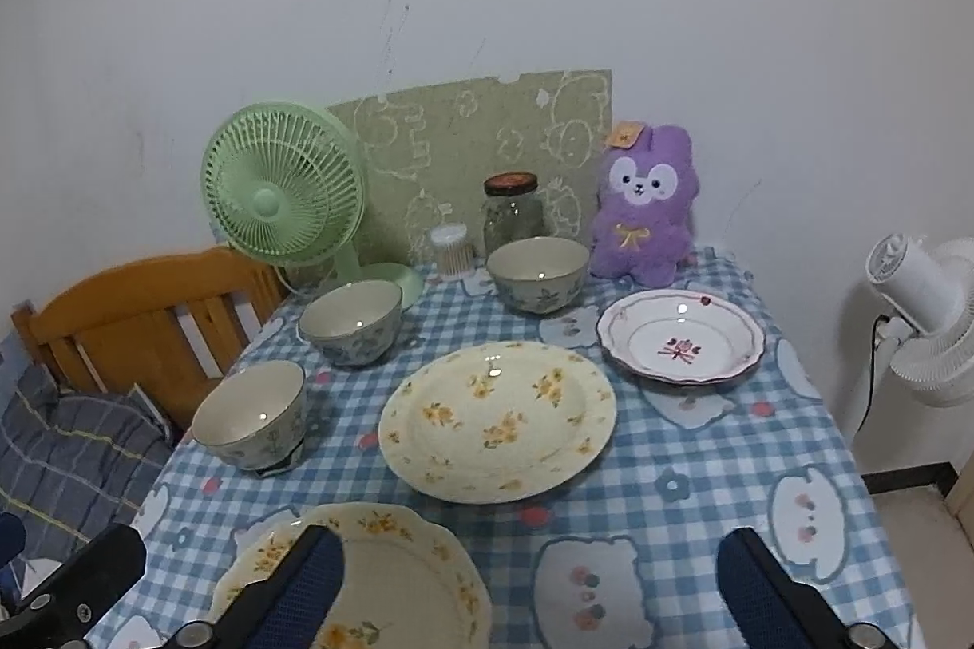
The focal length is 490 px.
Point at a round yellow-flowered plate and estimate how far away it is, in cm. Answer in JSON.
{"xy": [495, 422], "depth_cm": 45.0}
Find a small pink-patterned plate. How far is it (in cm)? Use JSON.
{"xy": [677, 336], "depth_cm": 52.6}
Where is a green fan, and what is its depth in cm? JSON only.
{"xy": [283, 174], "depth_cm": 43.9}
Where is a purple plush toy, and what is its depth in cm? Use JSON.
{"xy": [642, 235], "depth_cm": 59.2}
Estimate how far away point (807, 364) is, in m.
0.849
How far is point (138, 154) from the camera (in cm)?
58.7
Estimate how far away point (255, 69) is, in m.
0.529
